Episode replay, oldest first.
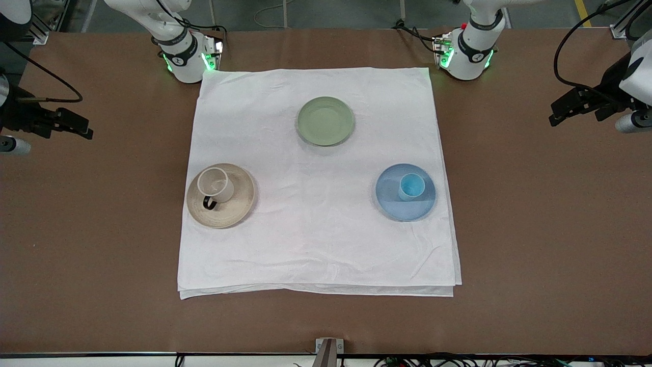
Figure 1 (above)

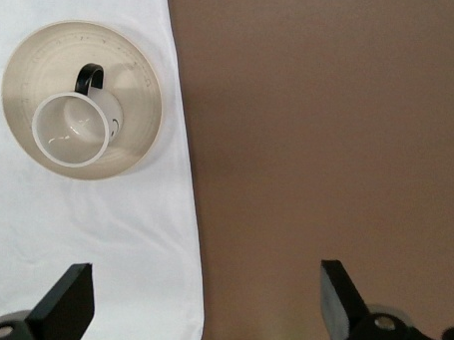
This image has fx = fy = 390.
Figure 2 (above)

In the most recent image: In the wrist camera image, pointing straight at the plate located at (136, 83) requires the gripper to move up.
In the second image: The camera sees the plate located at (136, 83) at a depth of 547 millimetres.
